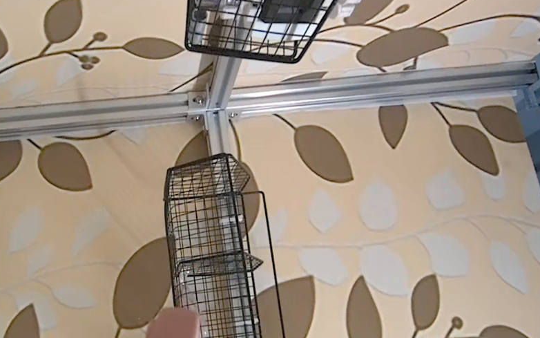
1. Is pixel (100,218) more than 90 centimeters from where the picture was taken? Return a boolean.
false
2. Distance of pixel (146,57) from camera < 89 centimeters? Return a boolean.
true
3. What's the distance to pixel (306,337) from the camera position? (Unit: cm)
Pixel (306,337) lies at roughly 69.6 centimeters from the camera.
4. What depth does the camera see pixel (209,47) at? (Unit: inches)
The depth of pixel (209,47) is 14.3 inches.
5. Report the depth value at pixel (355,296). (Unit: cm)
Measured from the camera, pixel (355,296) is 74.1 centimeters away.
